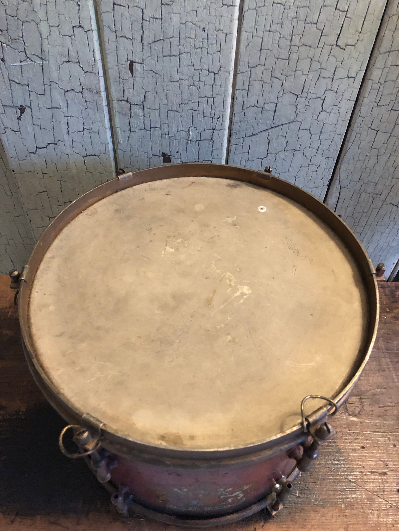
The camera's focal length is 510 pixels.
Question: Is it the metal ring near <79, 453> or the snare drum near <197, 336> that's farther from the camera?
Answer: The snare drum.

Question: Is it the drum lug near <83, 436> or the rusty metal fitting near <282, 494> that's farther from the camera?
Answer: The rusty metal fitting.

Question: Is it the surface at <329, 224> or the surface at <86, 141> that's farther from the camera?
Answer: The surface at <86, 141>.

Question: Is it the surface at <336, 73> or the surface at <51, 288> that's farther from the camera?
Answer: The surface at <336, 73>.

